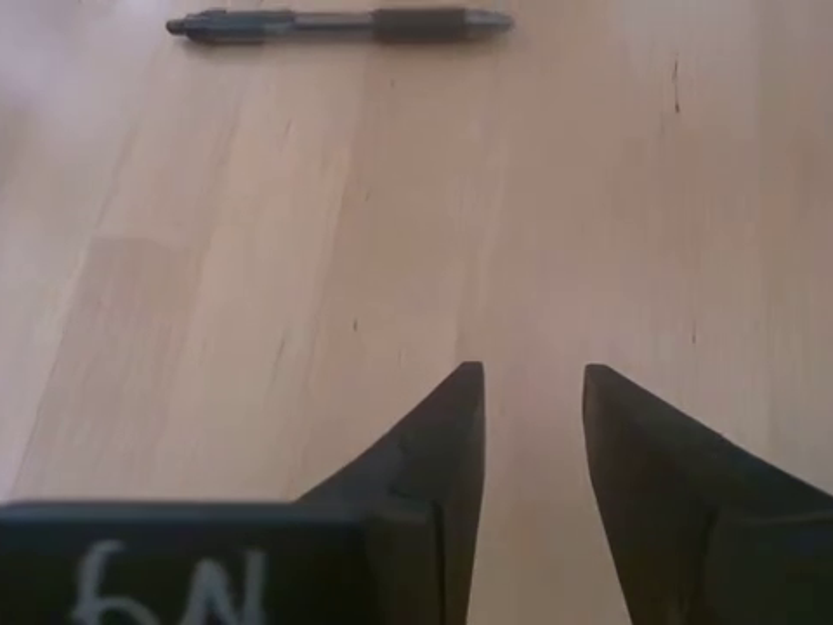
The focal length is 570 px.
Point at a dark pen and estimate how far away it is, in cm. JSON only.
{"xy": [448, 25], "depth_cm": 20.9}
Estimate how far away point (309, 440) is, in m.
0.174
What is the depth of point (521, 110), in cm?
20.0
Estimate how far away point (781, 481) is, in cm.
6.3
